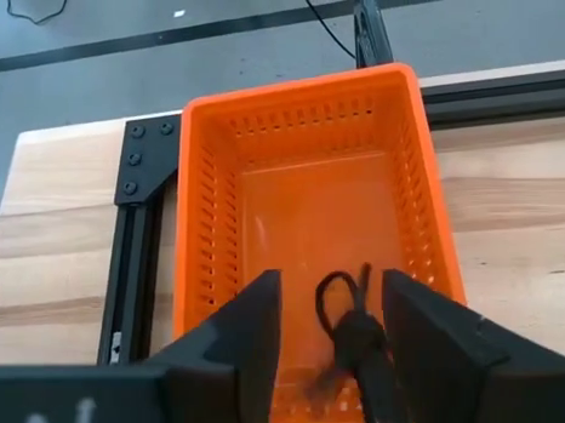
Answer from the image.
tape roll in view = 0
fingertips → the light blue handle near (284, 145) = no light blue handle in this image
